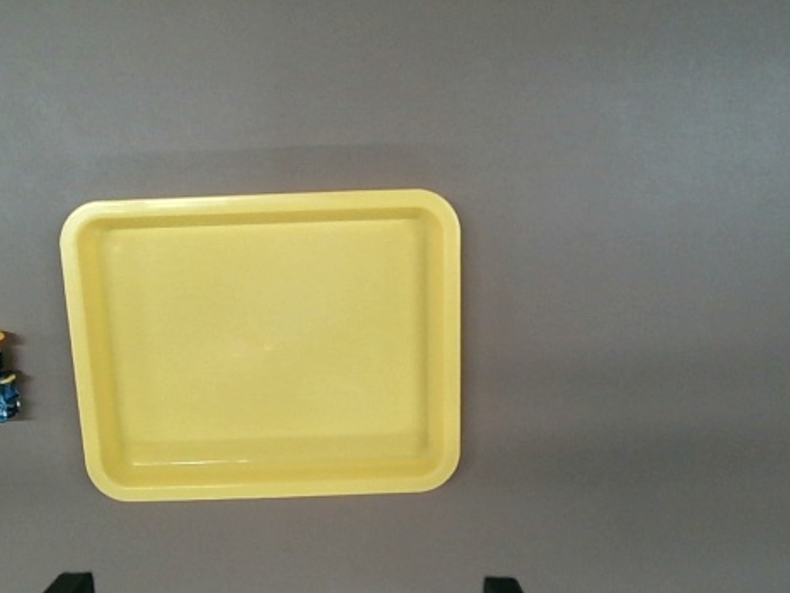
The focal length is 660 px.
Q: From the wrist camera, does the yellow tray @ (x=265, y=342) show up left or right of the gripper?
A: Left
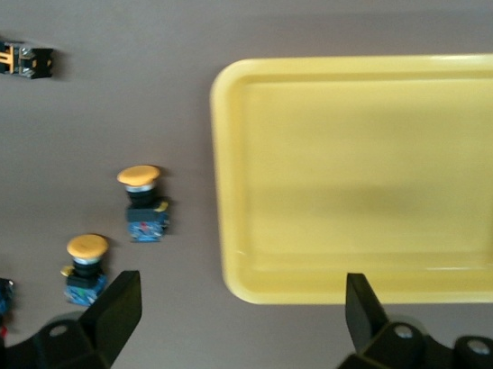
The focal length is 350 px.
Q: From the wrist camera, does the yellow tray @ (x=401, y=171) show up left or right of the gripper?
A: Right
